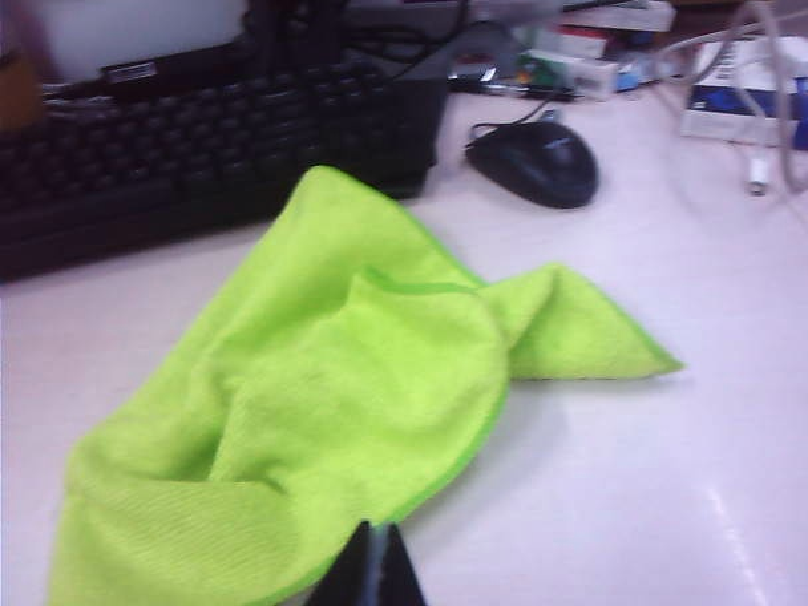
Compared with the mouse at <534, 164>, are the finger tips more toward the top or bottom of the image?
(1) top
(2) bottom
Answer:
2
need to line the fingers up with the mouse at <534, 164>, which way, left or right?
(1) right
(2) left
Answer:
1
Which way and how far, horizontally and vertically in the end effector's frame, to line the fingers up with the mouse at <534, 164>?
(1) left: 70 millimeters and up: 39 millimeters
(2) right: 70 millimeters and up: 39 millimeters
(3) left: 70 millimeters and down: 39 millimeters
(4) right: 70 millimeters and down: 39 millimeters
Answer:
4
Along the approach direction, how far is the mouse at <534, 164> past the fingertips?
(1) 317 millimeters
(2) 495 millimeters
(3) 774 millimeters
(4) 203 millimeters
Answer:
1
